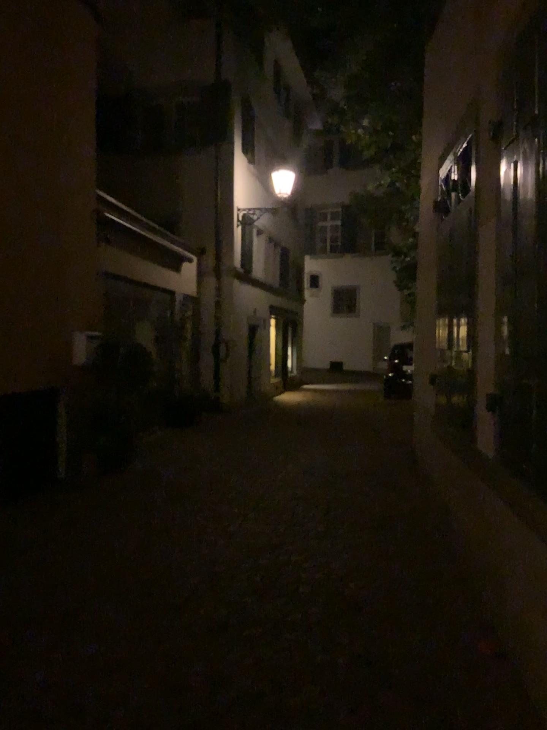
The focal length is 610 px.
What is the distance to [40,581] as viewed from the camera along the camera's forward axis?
12.3 ft

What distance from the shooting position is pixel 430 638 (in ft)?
10.2

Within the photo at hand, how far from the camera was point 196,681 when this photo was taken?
2.77 meters

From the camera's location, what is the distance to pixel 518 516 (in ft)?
10.1

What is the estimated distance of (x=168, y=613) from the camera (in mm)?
3408

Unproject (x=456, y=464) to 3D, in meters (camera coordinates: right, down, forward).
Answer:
(1.33, 0.78, 4.43)

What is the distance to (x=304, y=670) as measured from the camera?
9.35 feet

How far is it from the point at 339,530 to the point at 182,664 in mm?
2155

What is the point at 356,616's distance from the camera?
3.38 m

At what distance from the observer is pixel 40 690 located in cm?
266

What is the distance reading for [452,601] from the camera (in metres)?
3.53

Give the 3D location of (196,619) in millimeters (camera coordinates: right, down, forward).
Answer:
(-415, 1432, 3350)

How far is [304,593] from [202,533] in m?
1.30

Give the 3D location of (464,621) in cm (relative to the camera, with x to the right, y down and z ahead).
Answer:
(103, 142, 329)
